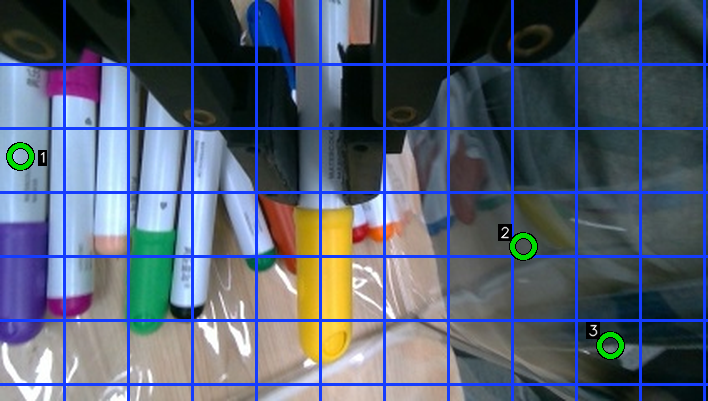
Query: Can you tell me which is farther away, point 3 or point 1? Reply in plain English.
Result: When point 3 and point 1 are compared by camera distance, the farther is point 3.
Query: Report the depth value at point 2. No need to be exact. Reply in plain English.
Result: Looking through the camera, point 2 is about 27 cm away.
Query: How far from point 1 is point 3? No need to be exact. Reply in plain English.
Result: The vector from point 3 to point 1 has a length of 38 cm.
